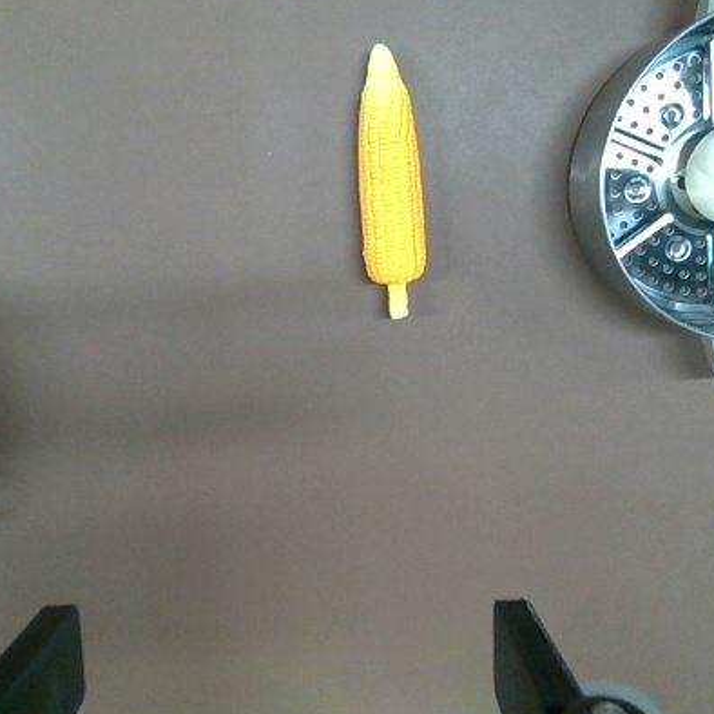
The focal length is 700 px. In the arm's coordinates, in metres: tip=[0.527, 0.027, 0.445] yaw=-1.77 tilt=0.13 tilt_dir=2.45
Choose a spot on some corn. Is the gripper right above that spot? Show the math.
Corn: at (390, 154)
Where the gripper would land: (349, 309)
Offset right in the picture ≈ 0.034 m
Offset up in the picture ≈ 0.125 m
Picture right, in the arm's axes = (cos(yaw), sin(yaw)) = (cos(-1.77), sin(-1.77)) = (-0.198, -0.980)
Picture up, in the arm's axes = (-sin(yaw), cos(yaw)) = (0.980, -0.198)
Move = offset right * picture right + offset up * picture up = 0.034 * (-0.198, -0.980) + 0.125 * (0.980, -0.198) = (0.116, -0.058) m
Target = tip + move = (0.527, 0.027) + (0.116, -0.058) = (0.643, -0.031) m
Length of the move = sqrt(0.116^2 + (-0.058)^2) = 0.130 m
Lined up (within 0.02 m)? 0.130 >= 0.02, so no
